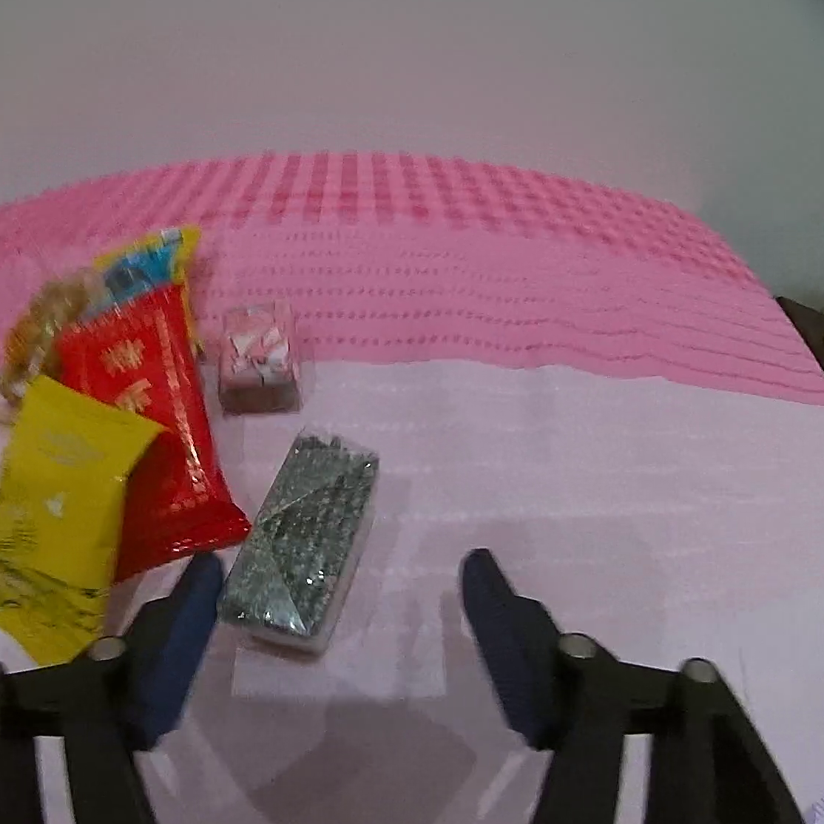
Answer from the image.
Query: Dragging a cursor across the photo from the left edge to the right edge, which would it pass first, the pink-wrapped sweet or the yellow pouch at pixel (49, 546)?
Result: the yellow pouch
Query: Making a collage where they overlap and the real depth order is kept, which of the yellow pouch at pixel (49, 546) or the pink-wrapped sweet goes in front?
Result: the yellow pouch
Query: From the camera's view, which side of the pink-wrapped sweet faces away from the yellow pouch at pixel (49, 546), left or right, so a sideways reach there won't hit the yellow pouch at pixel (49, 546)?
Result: right
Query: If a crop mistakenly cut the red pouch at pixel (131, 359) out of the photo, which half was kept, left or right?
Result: right
